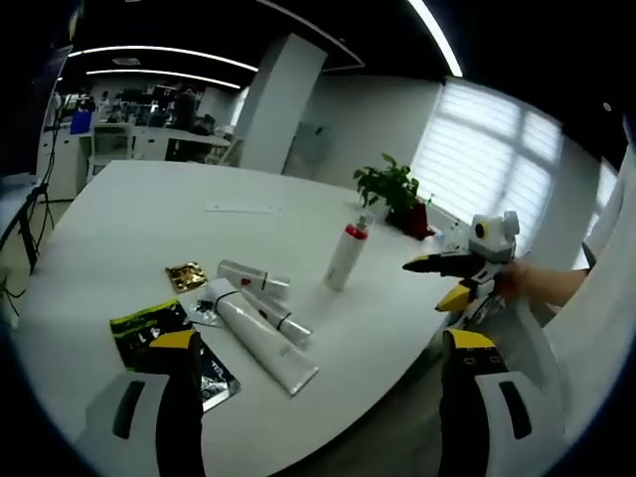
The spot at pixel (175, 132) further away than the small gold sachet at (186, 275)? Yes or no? yes
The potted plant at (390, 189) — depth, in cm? approximately 101.8 cm
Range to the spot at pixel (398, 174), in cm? approximately 103.8 cm
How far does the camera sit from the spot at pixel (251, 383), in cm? approximately 19.2 cm
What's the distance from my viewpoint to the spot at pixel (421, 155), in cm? approximately 236.6 cm
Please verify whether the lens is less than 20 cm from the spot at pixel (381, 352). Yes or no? no
